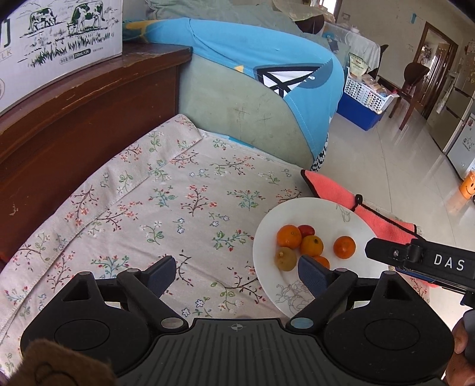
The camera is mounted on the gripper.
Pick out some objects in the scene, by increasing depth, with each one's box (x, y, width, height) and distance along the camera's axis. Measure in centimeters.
- small orange fruit: [312, 256, 18, 13], 24.8 cm
- brown round fruit: [275, 247, 22, 24], 24.8 cm
- small orange fruit: [300, 235, 24, 21], 26.3 cm
- small orange fruit: [333, 236, 23, 23], 26.8 cm
- small orange fruit: [277, 225, 25, 24], 26.8 cm
- brown round fruit: [298, 225, 17, 13], 28.5 cm
- blue cloth: [123, 18, 221, 140], 31.6 cm
- white plate: [253, 197, 135, 120], 32.1 cm
- red cloth: [301, 170, 121, 74], 35.5 cm
- white plastic basket: [344, 75, 53, 38], 131.8 cm
- brown wooden chair: [295, 15, 30, 19], 137.1 cm
- blue plastic bin: [337, 93, 47, 38], 146.2 cm

